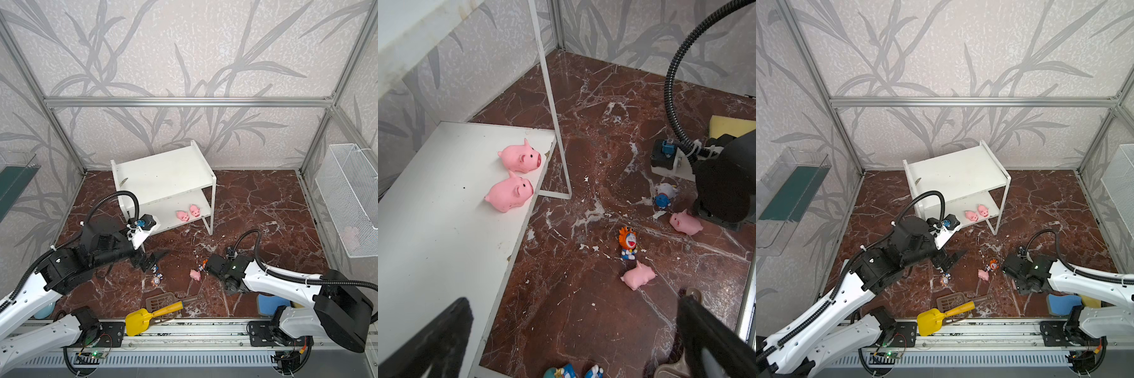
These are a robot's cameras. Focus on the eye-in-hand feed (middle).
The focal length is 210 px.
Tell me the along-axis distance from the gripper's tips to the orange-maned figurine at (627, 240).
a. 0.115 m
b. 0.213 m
b
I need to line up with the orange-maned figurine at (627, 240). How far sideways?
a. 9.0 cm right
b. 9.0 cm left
a
